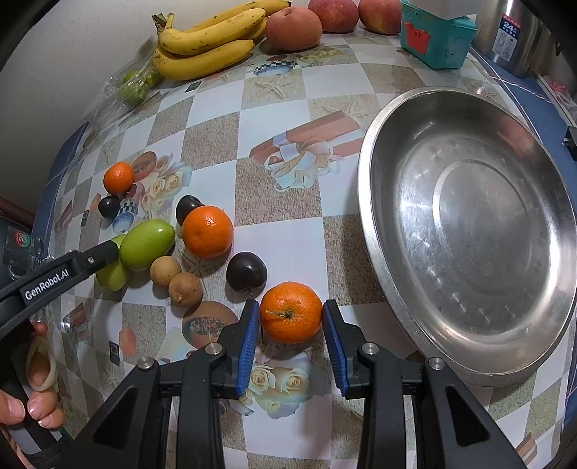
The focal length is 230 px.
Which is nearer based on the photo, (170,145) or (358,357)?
(358,357)

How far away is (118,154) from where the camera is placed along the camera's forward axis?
9.66 inches

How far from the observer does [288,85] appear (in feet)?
0.66

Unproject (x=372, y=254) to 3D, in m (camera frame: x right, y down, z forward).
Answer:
(0.044, 0.010, 0.113)

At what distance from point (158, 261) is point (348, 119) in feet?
0.64

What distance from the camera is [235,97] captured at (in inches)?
8.37

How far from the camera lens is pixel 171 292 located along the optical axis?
5.61 inches

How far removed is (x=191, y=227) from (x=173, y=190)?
3.18 inches

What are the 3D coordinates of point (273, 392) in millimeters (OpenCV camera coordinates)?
(-11, 109, 130)

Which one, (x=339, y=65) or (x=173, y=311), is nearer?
(x=173, y=311)

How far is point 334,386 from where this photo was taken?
0.405 feet

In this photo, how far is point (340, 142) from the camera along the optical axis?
0.17 metres

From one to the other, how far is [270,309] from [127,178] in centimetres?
21.7

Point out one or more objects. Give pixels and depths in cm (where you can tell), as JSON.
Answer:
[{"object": "teal box", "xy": [437, 38]}, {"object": "steel basin", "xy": [471, 230], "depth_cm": 13.1}, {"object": "steel canister", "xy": [512, 31]}]

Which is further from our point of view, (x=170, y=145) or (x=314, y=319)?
(x=170, y=145)

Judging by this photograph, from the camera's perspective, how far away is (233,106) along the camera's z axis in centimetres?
20.8

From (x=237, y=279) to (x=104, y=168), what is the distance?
0.977 feet

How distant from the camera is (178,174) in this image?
7.89 inches
